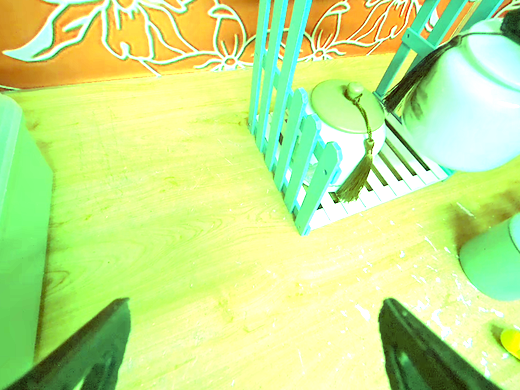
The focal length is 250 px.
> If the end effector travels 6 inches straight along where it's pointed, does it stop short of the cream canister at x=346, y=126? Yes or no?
yes
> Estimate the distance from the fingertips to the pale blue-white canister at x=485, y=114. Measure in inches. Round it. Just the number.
11
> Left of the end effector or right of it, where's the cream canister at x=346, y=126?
right
